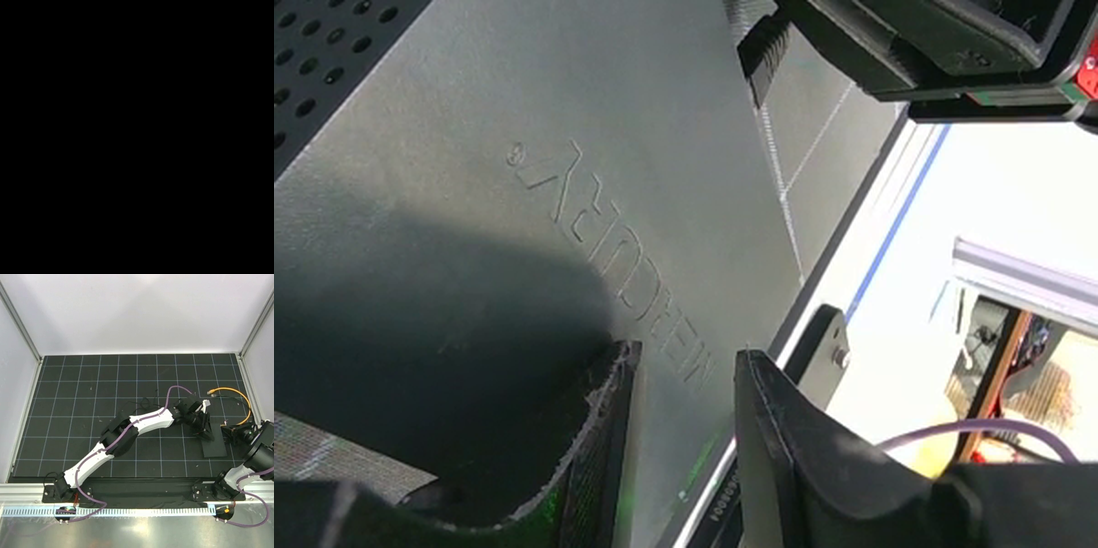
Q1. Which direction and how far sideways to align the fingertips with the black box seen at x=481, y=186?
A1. Left by 2.7 centimetres

